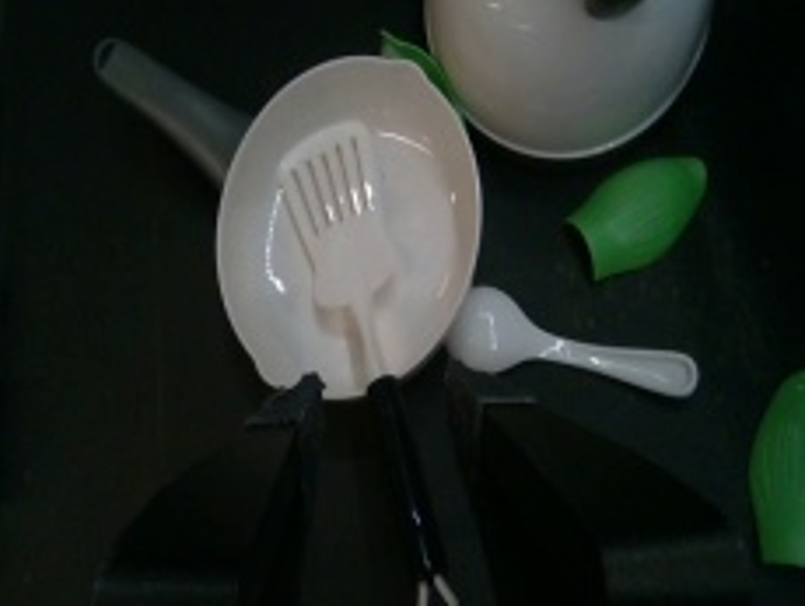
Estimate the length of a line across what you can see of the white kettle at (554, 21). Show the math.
Real size ~ 11.8 cm
Edges: (425, 21), (708, 21)
Size in pixels = 708 - 425 = 283 px
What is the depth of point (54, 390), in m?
0.294
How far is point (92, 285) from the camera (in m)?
0.303
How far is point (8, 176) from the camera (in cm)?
33.1
